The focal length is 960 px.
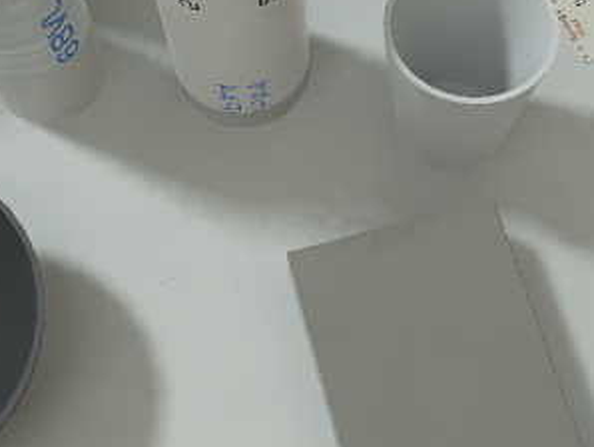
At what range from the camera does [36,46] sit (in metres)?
0.451

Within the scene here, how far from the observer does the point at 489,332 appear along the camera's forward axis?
1.379 ft

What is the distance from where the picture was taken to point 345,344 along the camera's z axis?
421 mm

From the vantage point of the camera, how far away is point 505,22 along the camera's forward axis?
45.7 cm

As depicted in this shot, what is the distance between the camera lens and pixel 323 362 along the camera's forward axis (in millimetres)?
418

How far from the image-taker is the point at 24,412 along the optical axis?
1.462 feet

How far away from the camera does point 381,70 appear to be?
0.514 metres

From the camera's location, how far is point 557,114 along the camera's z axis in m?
0.500
